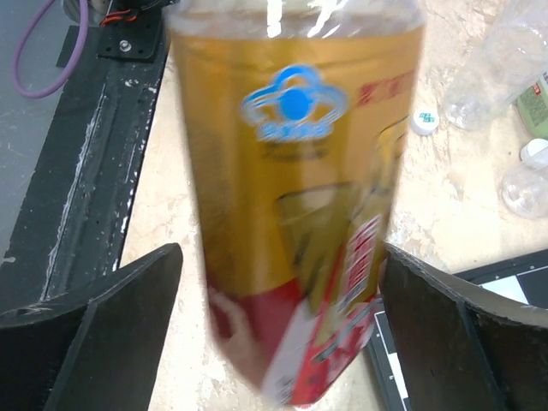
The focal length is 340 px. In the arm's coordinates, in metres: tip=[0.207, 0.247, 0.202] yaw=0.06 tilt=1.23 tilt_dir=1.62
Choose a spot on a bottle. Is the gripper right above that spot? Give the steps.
Bottle: at (509, 62)
Going straight down, the gripper lands at: (277, 251)
Gap right in the picture ~ 0.207 m
Gap up in the picture ~ 0.192 m
Picture right, in the arm's axes = (cos(yaw), sin(yaw)) = (cos(0.06), sin(0.06)) = (0.998, 0.060)
Picture up, in the arm's axes = (-sin(yaw), cos(yaw)) = (-0.060, 0.998)
Move = gap right * picture right + gap up * picture up = 0.207 * (0.998, 0.060) + 0.192 * (-0.060, 0.998) = (0.195, 0.204) m
Target = tip + move = (0.207, 0.247) + (0.195, 0.204) = (0.402, 0.451) m
Distance to move = sqrt(0.195**2 + 0.204**2) = 0.282 m
Lined up (within 0.02 m)? 0.282 >= 0.02, so no
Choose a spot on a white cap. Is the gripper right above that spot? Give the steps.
White cap: at (425, 122)
Going straight down, the gripper lands at: (277, 251)
Gap right in the picture ~ 0.168 m
Gap up in the picture ~ 0.191 m
Picture right, in the arm's axes = (cos(yaw), sin(yaw)) = (cos(0.06), sin(0.06)) = (0.998, 0.060)
Picture up, in the arm's axes = (-sin(yaw), cos(yaw)) = (-0.060, 0.998)
Move = gap right * picture right + gap up * picture up = 0.168 * (0.998, 0.060) + 0.191 * (-0.060, 0.998) = (0.156, 0.201) m
Target = tip + move = (0.207, 0.247) + (0.156, 0.201) = (0.363, 0.448) m
Distance to move = sqrt(0.156**2 + 0.201**2) = 0.254 m
Lined up (within 0.02 m)? 0.254 >= 0.02, so no
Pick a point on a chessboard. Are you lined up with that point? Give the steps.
Chessboard: at (518, 278)
Going straight down, the gripper lands at: (277, 251)
Gap right in the picture ~ 0.229 m
Gap up in the picture ~ 0.014 m, after correcting for the viewing angle (in raw pixels, the point is below the landing spot)
Picture right, in the arm's axes = (cos(yaw), sin(yaw)) = (cos(0.06), sin(0.06)) = (0.998, 0.060)
Picture up, in the arm's axes = (-sin(yaw), cos(yaw)) = (-0.060, 0.998)
Move = gap right * picture right + gap up * picture up = 0.229 * (0.998, 0.060) + 0.014 * (-0.060, 0.998) = (0.228, 0.028) m
Target = tip + move = (0.207, 0.247) + (0.228, 0.028) = (0.435, 0.275) m
Distance to move = sqrt(0.228**2 + 0.028**2) = 0.230 m
Lined up (within 0.02 m)? 0.230 >= 0.02, so no
